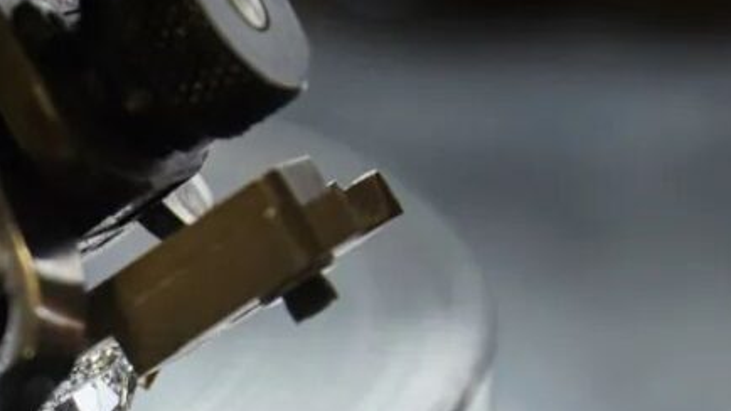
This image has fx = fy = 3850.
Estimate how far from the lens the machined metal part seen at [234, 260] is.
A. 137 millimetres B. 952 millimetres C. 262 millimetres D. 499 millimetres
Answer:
C
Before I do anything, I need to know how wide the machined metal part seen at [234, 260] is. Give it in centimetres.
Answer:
0.7 centimetres
